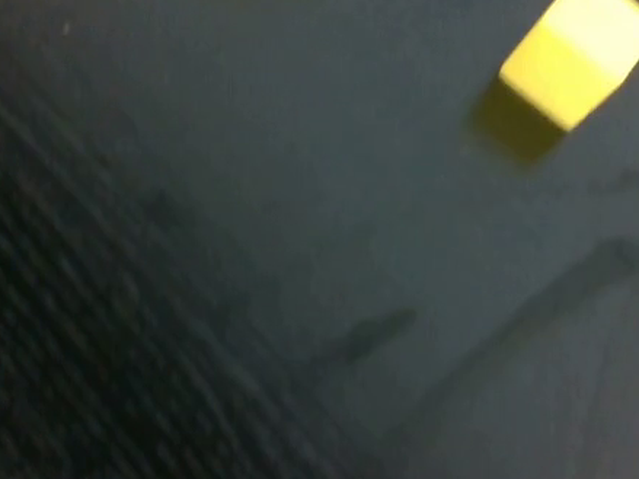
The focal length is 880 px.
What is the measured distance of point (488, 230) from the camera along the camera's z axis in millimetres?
324

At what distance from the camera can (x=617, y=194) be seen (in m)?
0.350

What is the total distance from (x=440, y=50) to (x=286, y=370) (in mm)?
148

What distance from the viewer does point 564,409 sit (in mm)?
305

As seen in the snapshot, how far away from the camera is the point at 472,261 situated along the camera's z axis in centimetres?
31.7

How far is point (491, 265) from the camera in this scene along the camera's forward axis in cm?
31.9

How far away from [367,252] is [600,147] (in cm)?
12.1

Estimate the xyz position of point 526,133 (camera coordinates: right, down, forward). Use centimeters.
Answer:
(8.1, -4.2, 34.4)

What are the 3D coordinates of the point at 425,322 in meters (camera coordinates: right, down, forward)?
(0.037, 0.029, 0.301)

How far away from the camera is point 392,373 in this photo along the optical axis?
0.941 feet

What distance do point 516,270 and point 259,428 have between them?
115mm

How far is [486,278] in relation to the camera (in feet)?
1.037

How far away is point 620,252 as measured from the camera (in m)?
0.339

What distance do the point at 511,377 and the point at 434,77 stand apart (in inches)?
4.72

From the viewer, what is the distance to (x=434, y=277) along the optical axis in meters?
0.310

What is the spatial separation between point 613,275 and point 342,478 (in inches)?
5.40

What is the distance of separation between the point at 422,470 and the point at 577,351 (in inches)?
3.12

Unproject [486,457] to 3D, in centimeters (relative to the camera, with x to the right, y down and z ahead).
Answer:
(5.5, 7.2, 28.5)
